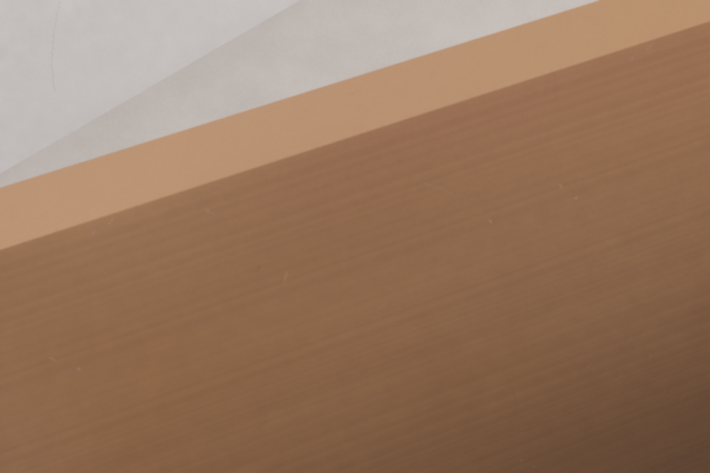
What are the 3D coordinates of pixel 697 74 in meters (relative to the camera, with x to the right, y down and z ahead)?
(0.067, -0.032, 0.331)

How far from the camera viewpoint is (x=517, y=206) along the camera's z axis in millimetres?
339

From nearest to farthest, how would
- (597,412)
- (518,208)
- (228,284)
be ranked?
(228,284), (518,208), (597,412)

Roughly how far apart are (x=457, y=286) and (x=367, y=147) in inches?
2.23

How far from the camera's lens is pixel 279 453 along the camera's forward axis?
0.372 metres

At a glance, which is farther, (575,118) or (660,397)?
(660,397)

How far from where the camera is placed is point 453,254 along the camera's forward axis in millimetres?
342

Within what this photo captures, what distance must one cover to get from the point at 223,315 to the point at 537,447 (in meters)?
0.125

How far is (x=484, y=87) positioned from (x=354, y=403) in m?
0.091

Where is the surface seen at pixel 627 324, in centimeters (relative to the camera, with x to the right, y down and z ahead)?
(6.3, 2.0, 39.3)

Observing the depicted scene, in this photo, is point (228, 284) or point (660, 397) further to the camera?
point (660, 397)

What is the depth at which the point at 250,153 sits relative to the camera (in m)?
0.299

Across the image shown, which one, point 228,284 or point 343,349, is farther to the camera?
point 343,349

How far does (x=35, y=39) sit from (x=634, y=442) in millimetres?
243

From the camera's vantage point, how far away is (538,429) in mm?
414

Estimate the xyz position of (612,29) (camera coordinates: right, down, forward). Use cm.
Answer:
(4.8, -3.9, 31.8)

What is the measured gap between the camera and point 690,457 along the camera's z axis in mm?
464

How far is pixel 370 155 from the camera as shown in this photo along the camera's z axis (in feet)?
1.009

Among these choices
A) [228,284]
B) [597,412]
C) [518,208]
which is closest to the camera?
[228,284]

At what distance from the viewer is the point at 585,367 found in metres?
0.401

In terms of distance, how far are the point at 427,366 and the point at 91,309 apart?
0.299 feet

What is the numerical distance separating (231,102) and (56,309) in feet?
1.018

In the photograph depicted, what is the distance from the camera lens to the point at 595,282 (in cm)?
37.4
